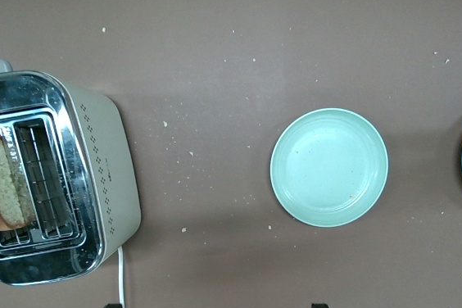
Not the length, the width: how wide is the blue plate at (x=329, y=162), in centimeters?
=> 19.8
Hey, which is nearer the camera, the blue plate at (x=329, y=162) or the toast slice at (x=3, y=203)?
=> toast slice
